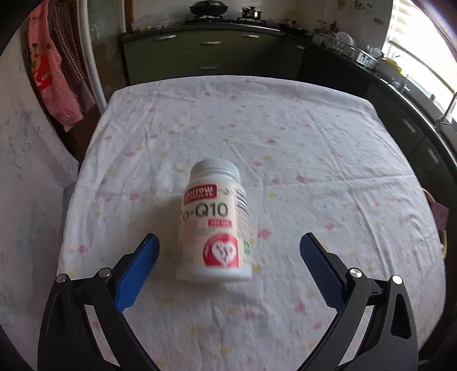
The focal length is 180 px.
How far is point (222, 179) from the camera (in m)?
0.113
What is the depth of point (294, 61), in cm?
104.5
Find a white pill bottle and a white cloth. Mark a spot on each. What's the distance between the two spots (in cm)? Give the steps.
White pill bottle: pixel (213, 236), depth ≈ 9.0 cm
White cloth: pixel (318, 161), depth ≈ 19.4 cm
Difference across the image ≈ 13.3 cm
Depth difference = 19.4 − 9.0 = 10.4 cm
Distance = √(difference across the image² + depth difference²) = √(13.3² + 10.4²) = 16.9 cm
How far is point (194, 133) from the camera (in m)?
0.203
